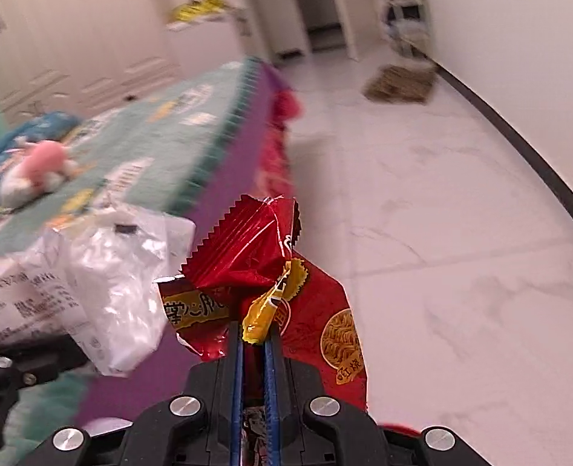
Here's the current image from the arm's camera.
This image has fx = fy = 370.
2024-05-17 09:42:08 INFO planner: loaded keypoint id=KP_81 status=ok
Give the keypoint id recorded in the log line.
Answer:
KP_81
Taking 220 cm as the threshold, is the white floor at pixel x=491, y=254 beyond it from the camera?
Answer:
no
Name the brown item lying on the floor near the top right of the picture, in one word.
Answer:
Mat
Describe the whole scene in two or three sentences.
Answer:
A black gripper holds a crumpled red and gold wrapper in the foreground, with a clear plastic wrapper to its left. Behind them is a bed with a patterned green cover and purple side, with a pink and white plush toy on top. A pale, shiny tiled floor stretches along the right towards a brown mat and a doorway in the background.
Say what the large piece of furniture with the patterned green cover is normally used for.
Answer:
Sleeping or resting on
